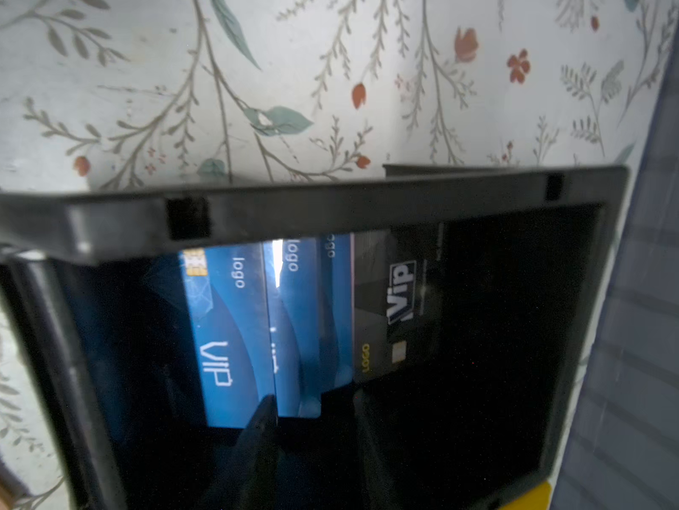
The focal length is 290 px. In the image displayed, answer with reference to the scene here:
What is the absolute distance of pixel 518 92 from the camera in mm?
163

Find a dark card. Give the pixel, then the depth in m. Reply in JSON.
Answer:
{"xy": [399, 304], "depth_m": 0.143}

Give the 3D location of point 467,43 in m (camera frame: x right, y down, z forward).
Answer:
(0.062, -0.096, 0.142)

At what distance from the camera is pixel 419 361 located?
0.159m

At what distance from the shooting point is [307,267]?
11.1 cm

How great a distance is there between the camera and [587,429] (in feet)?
1.026

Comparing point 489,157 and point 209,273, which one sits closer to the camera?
point 209,273

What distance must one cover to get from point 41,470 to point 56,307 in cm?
10.2

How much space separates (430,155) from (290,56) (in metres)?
0.081

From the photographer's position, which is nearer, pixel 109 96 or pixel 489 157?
pixel 109 96

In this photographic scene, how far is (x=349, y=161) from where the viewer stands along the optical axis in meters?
0.133

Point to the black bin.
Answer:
(281,211)

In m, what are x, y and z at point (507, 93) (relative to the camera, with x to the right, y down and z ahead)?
(0.091, -0.082, 0.160)

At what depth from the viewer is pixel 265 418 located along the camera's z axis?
3.18 inches

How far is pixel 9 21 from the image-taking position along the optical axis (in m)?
0.079

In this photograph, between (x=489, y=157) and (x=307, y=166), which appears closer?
(x=307, y=166)

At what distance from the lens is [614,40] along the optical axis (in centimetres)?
18.2

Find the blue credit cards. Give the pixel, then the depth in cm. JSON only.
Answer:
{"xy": [227, 335], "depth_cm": 10.8}

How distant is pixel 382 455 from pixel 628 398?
356 millimetres

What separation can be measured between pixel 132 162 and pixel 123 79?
1.01 inches
